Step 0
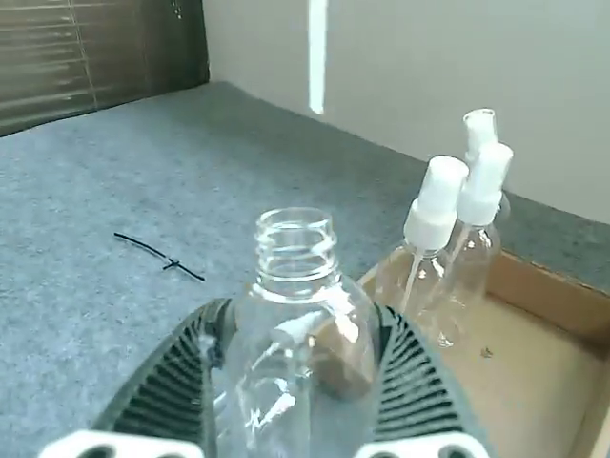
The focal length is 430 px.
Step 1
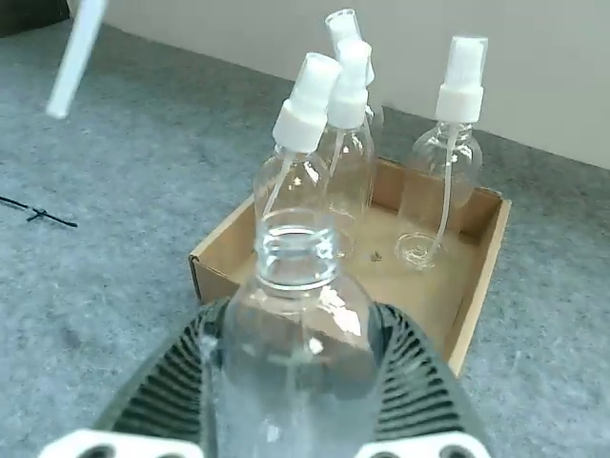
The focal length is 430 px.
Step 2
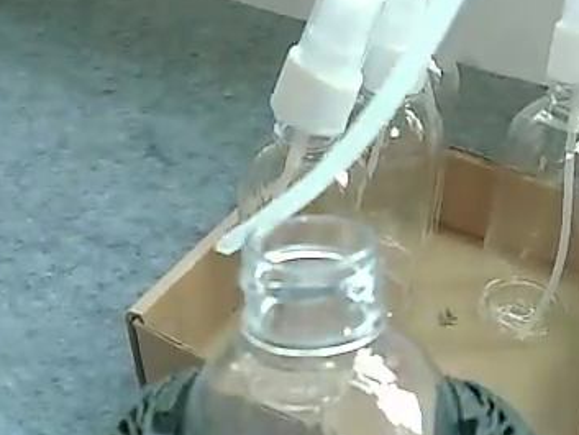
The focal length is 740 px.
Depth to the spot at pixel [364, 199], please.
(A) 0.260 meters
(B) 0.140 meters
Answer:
A
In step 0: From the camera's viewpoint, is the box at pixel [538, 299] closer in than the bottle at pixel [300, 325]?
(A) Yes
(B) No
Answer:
B
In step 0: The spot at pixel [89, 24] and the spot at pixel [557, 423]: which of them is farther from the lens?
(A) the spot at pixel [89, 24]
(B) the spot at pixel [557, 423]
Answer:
A
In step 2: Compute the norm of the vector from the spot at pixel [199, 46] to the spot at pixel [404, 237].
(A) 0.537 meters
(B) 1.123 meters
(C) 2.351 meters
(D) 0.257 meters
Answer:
D
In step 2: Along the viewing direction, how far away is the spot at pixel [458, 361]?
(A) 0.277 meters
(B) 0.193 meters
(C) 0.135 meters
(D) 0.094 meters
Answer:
A
